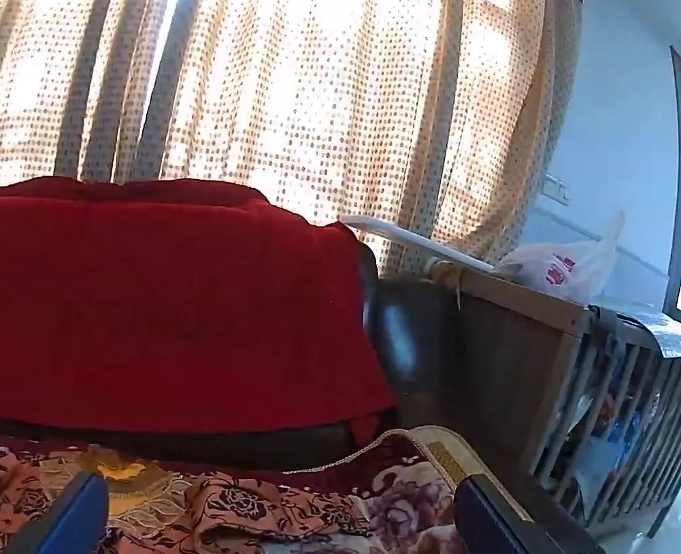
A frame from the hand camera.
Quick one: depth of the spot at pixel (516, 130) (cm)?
About 130.3 centimetres

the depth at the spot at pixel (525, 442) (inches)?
About 31.9 inches

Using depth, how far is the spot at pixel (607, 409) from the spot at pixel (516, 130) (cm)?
About 92.1 centimetres

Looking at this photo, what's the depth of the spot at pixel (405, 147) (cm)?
About 115.3 centimetres

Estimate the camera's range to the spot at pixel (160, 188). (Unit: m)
About 0.901 metres

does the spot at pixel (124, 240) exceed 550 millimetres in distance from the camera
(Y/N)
Y

